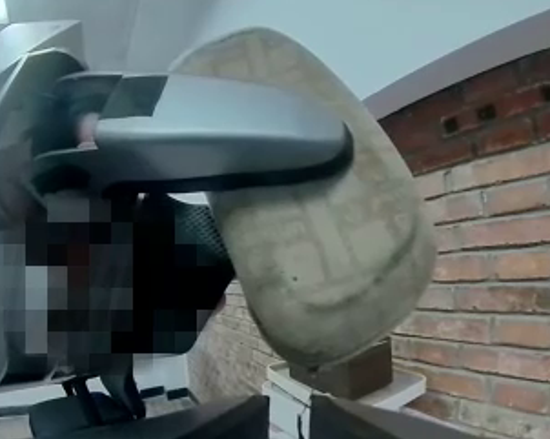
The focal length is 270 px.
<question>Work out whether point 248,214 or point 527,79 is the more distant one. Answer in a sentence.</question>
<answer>Point 527,79 lies farther out.</answer>
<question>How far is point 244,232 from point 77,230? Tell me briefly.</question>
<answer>Close to 73 mm.</answer>
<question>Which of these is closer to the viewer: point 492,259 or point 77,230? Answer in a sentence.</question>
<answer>Point 77,230 is closest.</answer>
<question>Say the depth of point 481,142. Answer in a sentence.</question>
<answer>The depth is 439 mm.</answer>
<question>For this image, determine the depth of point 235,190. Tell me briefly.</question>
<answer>106 mm or so.</answer>
